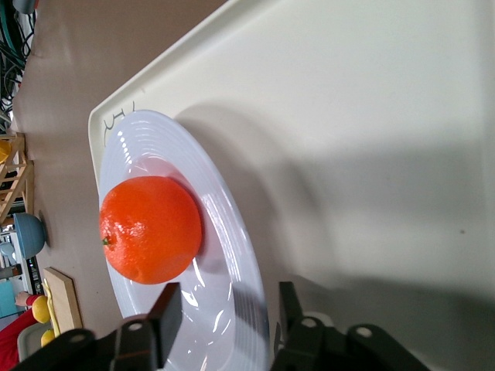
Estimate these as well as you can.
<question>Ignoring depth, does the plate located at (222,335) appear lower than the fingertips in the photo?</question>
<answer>Yep.</answer>
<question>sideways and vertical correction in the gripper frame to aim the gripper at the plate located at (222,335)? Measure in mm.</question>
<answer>Left: 8 mm, then down: 53 mm.</answer>
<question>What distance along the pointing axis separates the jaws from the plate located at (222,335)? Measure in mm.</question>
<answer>45 mm.</answer>
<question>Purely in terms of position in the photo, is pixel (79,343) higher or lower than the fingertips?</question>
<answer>Lower.</answer>
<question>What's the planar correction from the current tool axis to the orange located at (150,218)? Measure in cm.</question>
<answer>Left: 5.0 cm, then up: 3.8 cm.</answer>
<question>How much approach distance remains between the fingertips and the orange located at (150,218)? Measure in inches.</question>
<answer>1.0 in.</answer>
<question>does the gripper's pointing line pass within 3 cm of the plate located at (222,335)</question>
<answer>Nope.</answer>
